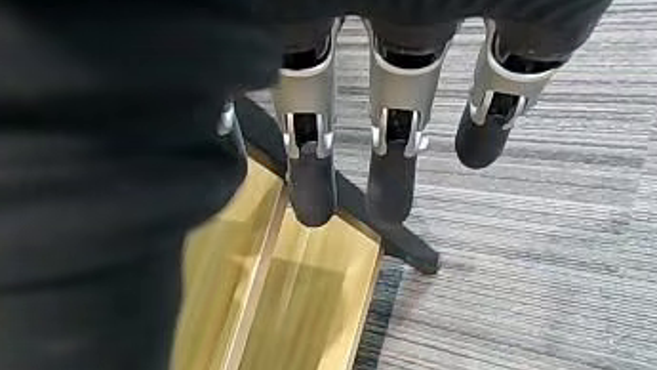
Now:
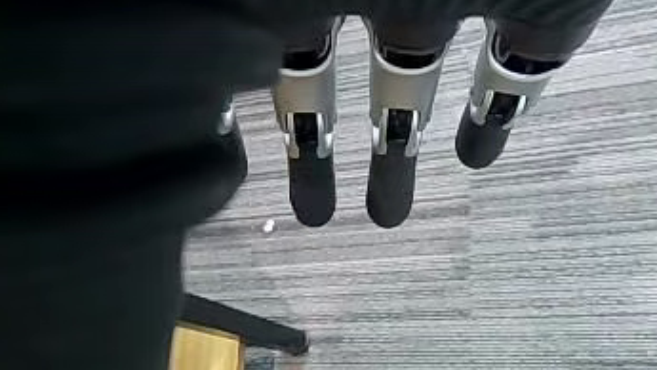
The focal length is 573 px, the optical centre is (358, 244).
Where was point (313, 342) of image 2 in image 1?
[444, 266]
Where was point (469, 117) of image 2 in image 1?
on the gripper
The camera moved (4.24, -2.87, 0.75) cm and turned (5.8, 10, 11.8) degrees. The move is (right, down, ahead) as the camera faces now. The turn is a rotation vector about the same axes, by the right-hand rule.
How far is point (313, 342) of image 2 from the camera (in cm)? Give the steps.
Same point in image 1: (444, 266)
Lens distortion: small
Corrected for the turn = (444, 266) rotated by (-5.8, -10, -11.8) degrees = (353, 316)
Parallax in x = 353 - 313 = 40 px
Pixels from centre = 353 - 358 = -5 px
Depth = (focal length * move right - pixels from centre * move ahead) / parallax = (573 * 4.24 - (-5) * 0.75) / 40 = (2429.52 - (-3.75)) / 40 = 2433.27 / 40 = 60.8 cm
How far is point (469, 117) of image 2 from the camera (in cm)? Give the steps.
Same point in image 1: it moves with the camera, so can't triangulate
Depth by eye ~ 16.5 cm
